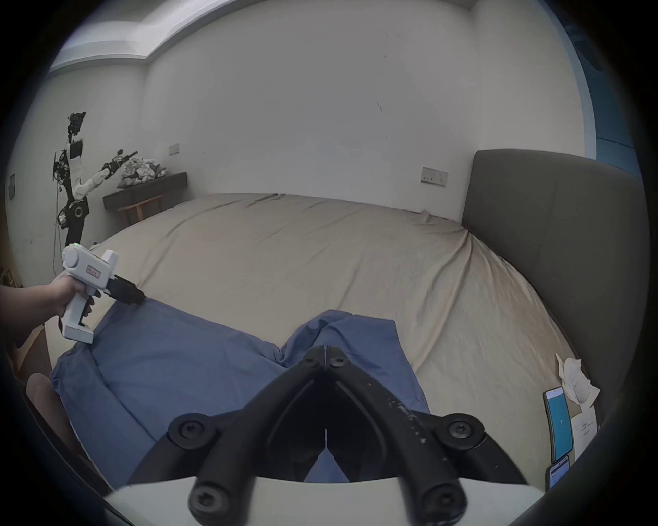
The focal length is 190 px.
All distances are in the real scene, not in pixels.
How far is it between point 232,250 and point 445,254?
2.384 ft

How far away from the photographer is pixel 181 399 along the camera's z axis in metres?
0.171

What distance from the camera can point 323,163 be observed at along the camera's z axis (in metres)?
1.142

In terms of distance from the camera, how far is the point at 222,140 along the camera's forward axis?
115.8 centimetres

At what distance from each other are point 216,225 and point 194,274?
38.8 centimetres

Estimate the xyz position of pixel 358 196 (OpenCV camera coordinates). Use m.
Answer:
(0.194, -0.437, 1.204)

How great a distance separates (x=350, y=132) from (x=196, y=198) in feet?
4.021

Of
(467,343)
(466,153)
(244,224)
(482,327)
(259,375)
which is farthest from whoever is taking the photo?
(466,153)

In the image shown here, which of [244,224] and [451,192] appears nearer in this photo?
[244,224]

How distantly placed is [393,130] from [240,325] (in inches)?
48.83

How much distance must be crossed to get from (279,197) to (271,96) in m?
0.736

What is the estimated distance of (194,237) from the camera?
0.634 metres

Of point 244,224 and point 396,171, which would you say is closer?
point 244,224

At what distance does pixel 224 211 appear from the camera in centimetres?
94.2

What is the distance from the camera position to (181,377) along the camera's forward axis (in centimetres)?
19.8

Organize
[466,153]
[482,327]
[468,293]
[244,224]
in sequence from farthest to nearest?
[466,153] > [244,224] > [468,293] > [482,327]

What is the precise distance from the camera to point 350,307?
0.384m

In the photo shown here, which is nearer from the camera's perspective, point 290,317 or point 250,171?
point 290,317

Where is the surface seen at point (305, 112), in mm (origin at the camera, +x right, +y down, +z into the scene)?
(-150, -959, 990)

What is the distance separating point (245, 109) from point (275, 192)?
0.692 m

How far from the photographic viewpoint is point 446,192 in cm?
105.9

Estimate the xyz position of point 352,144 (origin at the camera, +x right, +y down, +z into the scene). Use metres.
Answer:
(0.144, -0.731, 1.050)

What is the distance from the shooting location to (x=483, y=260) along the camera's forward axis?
0.610 meters
